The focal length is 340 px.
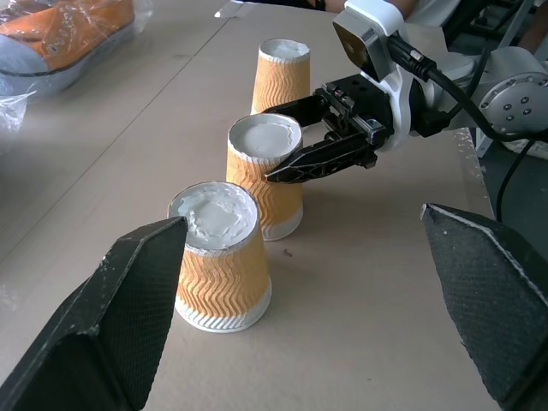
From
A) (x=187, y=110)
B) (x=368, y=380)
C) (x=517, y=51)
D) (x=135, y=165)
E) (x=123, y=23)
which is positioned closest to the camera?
(x=368, y=380)

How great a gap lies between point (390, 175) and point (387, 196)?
0.105 feet

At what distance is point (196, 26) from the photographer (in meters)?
0.58

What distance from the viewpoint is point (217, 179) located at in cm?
33.1

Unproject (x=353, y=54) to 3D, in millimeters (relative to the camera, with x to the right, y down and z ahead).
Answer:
(59, -116, 254)

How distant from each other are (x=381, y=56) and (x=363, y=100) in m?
0.03

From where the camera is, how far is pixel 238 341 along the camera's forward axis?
0.746 ft

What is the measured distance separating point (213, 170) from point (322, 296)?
6.52 inches

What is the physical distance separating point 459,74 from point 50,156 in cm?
38.6

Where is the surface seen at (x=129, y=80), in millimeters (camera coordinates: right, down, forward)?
(-194, -171, 449)

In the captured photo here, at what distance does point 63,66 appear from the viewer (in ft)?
1.32

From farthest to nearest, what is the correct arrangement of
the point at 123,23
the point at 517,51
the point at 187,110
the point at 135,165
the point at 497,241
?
the point at 123,23, the point at 187,110, the point at 135,165, the point at 517,51, the point at 497,241

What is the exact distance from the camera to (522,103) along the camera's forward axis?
0.26 m

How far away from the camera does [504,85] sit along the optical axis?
0.839 feet

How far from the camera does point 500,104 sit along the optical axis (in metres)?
0.26

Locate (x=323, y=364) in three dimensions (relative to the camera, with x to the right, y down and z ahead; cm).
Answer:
(3.2, 10.3, 22.0)

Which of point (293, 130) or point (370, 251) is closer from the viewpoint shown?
point (293, 130)

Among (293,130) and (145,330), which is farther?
(293,130)

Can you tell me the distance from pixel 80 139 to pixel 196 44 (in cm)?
26.4

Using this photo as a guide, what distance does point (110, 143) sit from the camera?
0.36m

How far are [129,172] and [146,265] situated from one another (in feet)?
0.94

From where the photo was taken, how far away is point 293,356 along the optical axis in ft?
0.73

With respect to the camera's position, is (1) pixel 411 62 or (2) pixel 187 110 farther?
(2) pixel 187 110
